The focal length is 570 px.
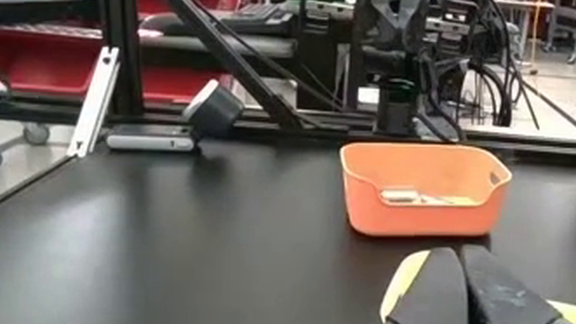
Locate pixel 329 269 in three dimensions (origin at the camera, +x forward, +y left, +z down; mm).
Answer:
(453, -34, 86)

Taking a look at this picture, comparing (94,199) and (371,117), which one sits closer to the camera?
(94,199)

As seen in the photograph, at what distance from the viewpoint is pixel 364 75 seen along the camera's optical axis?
0.740m

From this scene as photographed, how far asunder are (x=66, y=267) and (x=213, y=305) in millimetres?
121

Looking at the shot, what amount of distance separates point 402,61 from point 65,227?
43.0 cm

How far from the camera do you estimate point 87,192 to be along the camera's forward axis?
1.897 feet

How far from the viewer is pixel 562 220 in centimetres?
54.7

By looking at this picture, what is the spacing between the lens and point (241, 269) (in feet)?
1.484

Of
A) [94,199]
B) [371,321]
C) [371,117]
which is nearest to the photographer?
[371,321]

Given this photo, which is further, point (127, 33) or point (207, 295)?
point (127, 33)

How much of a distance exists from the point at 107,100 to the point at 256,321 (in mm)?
391

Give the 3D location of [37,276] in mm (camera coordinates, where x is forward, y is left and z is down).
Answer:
(443, 178, 83)

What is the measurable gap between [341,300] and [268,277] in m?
0.061

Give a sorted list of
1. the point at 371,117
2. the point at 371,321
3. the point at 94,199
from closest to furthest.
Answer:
the point at 371,321 < the point at 94,199 < the point at 371,117

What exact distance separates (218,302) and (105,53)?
397 millimetres

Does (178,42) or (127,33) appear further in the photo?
(178,42)

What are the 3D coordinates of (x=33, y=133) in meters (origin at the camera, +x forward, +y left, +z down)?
(0.728, 0.293, -0.033)

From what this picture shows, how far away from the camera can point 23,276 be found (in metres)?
0.443

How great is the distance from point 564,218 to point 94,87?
531 mm

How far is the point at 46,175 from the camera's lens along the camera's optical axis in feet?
2.004

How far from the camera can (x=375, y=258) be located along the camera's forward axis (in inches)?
18.46

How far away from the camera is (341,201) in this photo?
0.571m

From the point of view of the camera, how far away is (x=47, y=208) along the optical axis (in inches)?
21.44
